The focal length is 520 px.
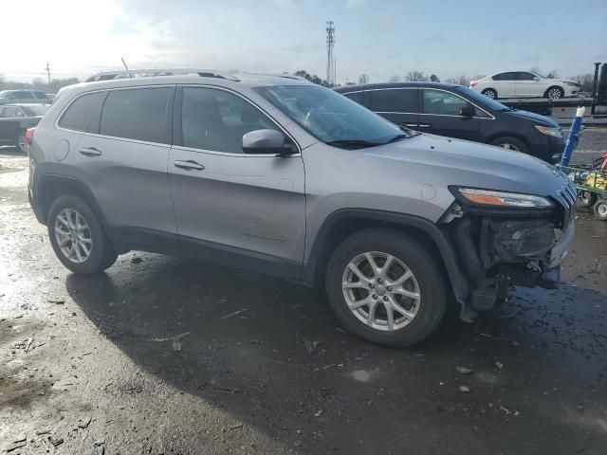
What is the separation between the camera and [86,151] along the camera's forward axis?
4.82 metres

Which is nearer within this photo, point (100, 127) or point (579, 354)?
point (579, 354)

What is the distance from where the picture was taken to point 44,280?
207 inches

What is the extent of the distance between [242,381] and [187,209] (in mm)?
1583

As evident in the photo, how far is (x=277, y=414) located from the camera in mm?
2984

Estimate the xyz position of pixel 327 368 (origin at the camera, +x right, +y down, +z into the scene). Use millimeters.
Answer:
(161, 936, 3467)

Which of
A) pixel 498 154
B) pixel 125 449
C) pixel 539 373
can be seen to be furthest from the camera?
pixel 498 154

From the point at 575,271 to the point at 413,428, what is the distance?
3237 millimetres

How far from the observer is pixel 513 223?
331cm

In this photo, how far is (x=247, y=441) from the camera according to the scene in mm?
2770

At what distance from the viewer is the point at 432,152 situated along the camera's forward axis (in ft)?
12.3

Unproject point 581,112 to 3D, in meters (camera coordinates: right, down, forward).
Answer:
(4.29, -1.78, 8.04)

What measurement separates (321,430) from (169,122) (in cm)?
281

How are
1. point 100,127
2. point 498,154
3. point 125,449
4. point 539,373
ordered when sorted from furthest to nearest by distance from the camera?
point 100,127
point 498,154
point 539,373
point 125,449

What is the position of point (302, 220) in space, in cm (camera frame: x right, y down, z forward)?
(-1, -5, 376)

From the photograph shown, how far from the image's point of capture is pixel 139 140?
4.55 m

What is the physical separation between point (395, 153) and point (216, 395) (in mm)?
2030

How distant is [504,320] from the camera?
4094 mm

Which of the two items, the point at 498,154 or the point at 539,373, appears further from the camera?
the point at 498,154

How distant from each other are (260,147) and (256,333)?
55.5 inches

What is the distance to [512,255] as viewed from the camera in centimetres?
336

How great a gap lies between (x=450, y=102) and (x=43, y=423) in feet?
27.3
